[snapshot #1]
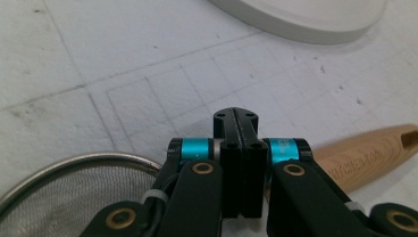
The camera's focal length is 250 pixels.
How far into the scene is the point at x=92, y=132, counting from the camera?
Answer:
4.0 inches.
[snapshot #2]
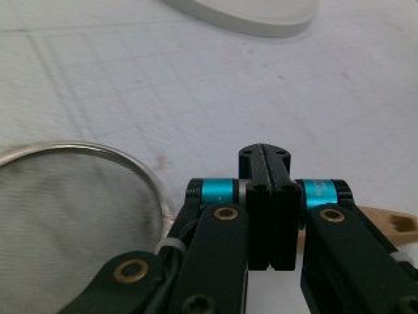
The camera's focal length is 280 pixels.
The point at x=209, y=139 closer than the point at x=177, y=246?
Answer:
No.
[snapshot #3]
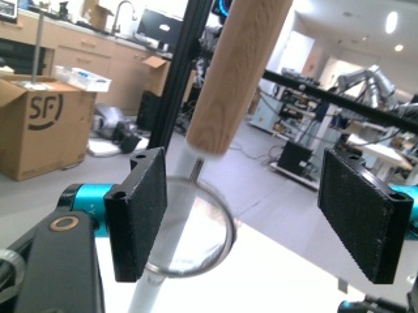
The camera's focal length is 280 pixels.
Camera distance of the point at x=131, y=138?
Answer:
98.7 inches.
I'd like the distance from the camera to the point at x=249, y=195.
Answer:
100.9 inches.
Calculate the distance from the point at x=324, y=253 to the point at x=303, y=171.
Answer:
48.9 inches.
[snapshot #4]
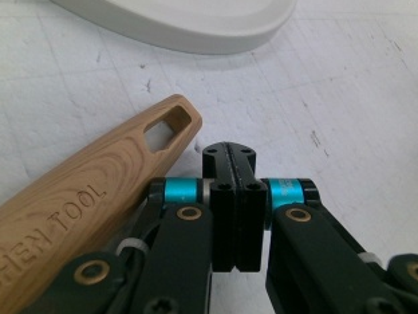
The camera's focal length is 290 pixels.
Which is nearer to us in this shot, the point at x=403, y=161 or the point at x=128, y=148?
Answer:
The point at x=128, y=148.
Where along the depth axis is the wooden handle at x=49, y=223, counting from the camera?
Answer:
2.4 inches.
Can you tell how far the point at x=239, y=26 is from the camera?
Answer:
5.6 inches.
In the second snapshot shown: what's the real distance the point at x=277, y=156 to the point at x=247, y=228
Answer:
1.3 inches.
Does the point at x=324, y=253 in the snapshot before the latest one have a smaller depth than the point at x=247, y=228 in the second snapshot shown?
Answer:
No.
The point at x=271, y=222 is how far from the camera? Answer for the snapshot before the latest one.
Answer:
87.7 inches.
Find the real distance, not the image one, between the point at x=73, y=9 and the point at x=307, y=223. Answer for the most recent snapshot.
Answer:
4.3 inches.
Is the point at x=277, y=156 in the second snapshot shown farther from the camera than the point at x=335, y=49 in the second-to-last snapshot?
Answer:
No.
